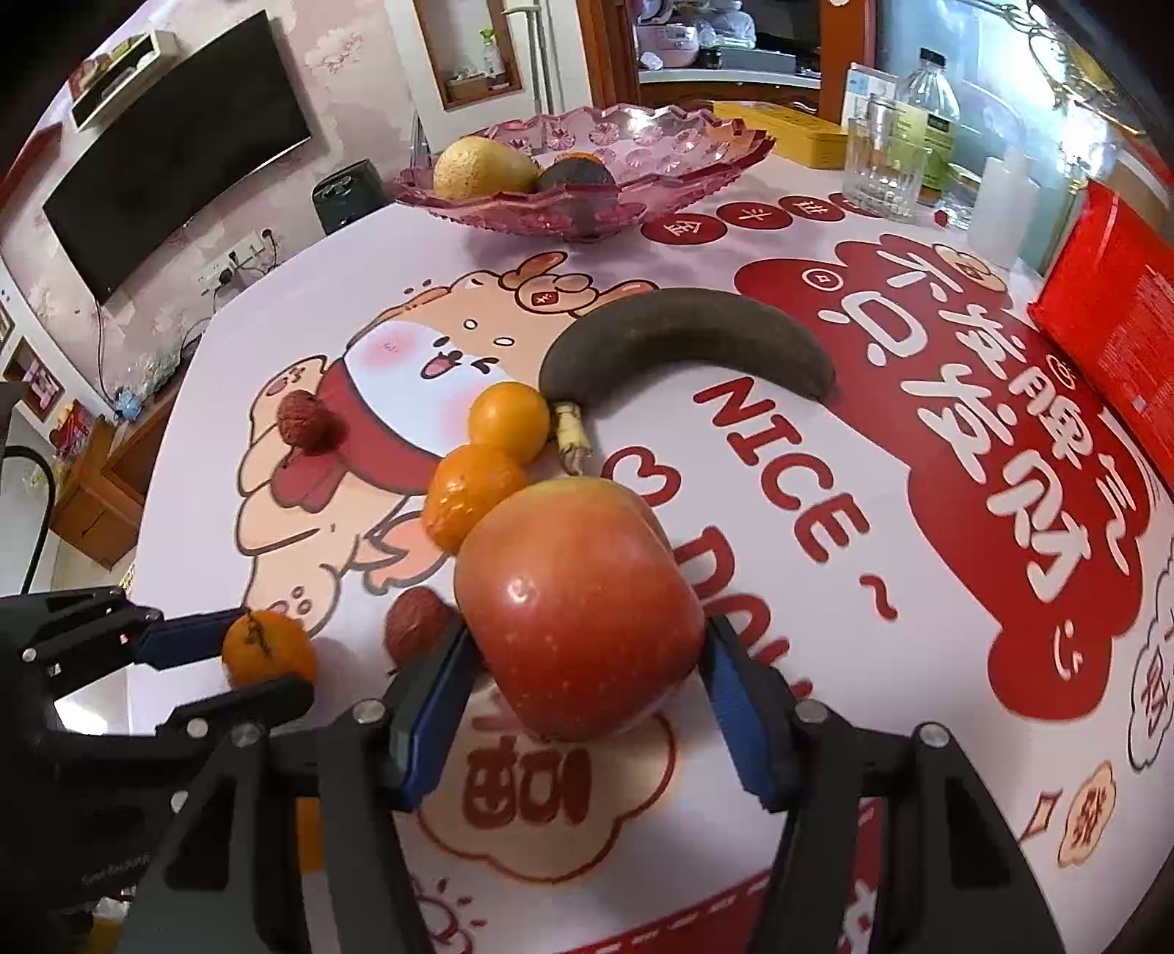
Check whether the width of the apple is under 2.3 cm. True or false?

False

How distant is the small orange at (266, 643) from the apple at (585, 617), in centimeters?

11.9 cm

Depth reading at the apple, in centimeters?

9.0 cm

